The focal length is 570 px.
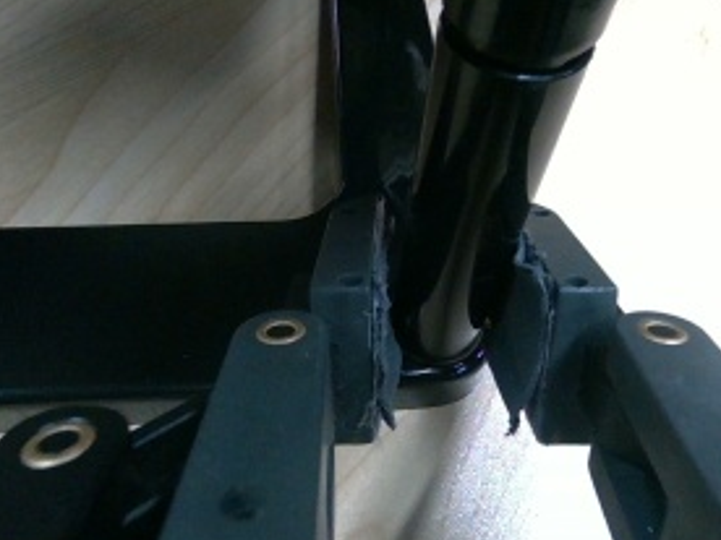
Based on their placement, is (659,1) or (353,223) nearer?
(353,223)

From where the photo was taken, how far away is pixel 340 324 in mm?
80

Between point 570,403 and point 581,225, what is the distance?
7.1cm

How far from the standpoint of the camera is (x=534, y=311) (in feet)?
0.27

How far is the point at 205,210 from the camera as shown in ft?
0.46

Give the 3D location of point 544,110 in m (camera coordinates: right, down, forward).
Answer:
(0.021, -0.018, 0.063)

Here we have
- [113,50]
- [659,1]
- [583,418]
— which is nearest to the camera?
[583,418]

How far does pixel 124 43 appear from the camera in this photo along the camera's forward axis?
173 mm

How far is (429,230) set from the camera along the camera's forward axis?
0.08 m

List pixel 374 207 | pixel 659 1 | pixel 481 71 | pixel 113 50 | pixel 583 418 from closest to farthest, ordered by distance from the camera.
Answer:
pixel 481 71 → pixel 583 418 → pixel 374 207 → pixel 113 50 → pixel 659 1

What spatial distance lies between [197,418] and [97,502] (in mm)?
16

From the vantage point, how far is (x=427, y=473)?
0.358ft

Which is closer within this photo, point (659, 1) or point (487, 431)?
point (487, 431)

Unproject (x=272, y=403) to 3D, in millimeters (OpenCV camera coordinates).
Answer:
(-10, 15, 64)

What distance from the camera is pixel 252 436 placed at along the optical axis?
2.34 inches

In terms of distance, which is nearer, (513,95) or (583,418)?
(513,95)

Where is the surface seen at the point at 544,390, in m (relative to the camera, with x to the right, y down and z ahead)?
(0.027, 0.018, 0.082)

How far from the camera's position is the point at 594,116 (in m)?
0.16

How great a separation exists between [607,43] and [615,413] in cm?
15.2

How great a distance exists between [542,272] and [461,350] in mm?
24

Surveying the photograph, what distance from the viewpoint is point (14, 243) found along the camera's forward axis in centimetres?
11.4

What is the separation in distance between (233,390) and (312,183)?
0.09 meters

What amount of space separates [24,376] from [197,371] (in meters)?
0.03
